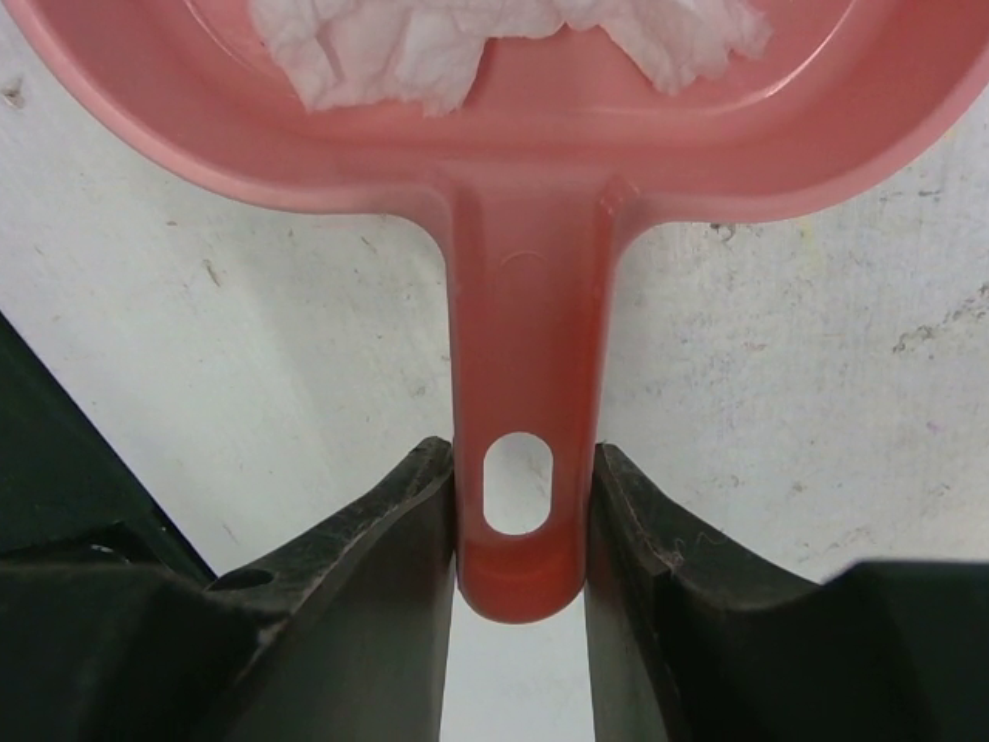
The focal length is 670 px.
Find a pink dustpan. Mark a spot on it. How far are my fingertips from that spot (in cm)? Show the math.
Where the fingertips would meet: at (517, 452), depth ≈ 14.9 cm
Pink dustpan: at (529, 178), depth ≈ 10.0 cm
Forward = object depth - fingertip depth = 10.0 - 14.9 = -4.9 cm
Right of the fingertips ≈ 0.3 cm
Down from the fingertips ≈ -4.7 cm
Straight-line distance = √(forward² + right² + down²) = √((-4.9)² + 0.3² + (-4.7)²) = 6.8 cm
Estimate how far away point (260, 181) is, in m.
0.096
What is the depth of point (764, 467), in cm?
20.2
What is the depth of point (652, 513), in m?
0.096
